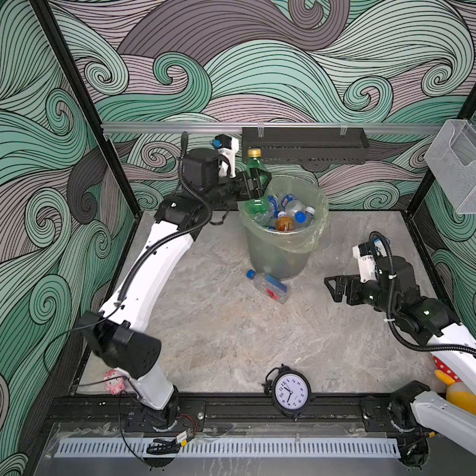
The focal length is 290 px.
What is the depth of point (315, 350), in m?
0.861
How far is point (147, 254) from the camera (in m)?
0.474
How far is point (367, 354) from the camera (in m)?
0.856
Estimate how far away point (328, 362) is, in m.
0.844
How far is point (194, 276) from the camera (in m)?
1.028
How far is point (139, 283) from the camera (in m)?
0.458
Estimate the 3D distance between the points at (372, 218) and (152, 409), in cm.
102.0
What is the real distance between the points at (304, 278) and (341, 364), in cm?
30.5
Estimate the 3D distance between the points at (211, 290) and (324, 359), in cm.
42.5
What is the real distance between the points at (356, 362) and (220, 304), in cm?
45.2
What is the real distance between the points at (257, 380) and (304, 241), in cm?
41.4
